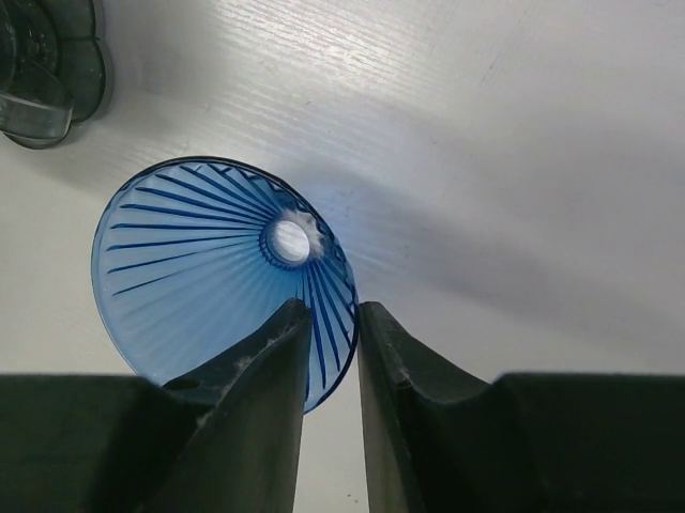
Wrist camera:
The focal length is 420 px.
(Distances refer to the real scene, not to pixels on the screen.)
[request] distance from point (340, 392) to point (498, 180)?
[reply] Roughly 14.0 cm.
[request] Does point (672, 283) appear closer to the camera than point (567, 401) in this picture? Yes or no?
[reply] No.
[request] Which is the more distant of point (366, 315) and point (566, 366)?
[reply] I'd go with point (566, 366).
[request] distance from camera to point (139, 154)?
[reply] About 21.3 cm from the camera.
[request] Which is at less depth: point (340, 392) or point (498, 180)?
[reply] Point (498, 180) is nearer the lens.
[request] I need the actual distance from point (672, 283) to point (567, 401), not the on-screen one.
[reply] Around 19.8 cm.
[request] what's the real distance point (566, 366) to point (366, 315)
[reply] Looks like 13.7 cm.
